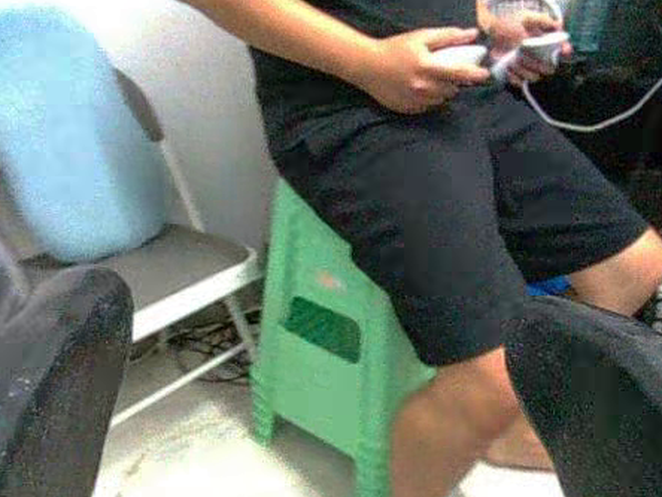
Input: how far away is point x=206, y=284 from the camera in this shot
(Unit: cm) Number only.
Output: 97.4
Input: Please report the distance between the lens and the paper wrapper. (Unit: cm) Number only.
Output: no paper wrapper visible
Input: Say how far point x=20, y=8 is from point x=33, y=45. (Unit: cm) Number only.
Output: 6.6
